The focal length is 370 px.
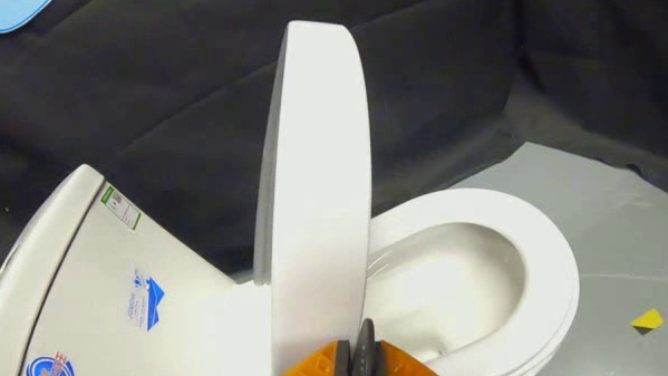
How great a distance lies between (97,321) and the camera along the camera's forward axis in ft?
0.975

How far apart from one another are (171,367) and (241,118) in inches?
26.73

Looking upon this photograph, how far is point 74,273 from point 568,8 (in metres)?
1.256

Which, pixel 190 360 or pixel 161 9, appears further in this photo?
pixel 161 9

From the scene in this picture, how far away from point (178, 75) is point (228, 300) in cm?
57.5

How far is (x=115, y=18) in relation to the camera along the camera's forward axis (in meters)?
0.615

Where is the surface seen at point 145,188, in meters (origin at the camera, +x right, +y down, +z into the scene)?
(-0.501, -0.003, 0.881)

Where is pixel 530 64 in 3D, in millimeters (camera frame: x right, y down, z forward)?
(643, -480, 1026)

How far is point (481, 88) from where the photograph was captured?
1050 mm

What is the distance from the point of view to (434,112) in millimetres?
1038

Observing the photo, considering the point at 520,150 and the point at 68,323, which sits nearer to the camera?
the point at 68,323

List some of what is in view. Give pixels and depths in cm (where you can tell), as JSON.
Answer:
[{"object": "open seat ring", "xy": [543, 283]}, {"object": "bowl", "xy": [462, 283]}, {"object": "tank", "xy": [105, 304], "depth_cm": 32.4}, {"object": "small yellow marker", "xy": [646, 320], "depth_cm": 49.5}]

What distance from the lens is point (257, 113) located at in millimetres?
873

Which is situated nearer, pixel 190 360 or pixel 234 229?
pixel 190 360

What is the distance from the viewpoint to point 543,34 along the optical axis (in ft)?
2.957

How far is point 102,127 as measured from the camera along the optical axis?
745 mm

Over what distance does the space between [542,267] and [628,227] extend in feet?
1.880

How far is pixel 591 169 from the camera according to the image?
0.868 m
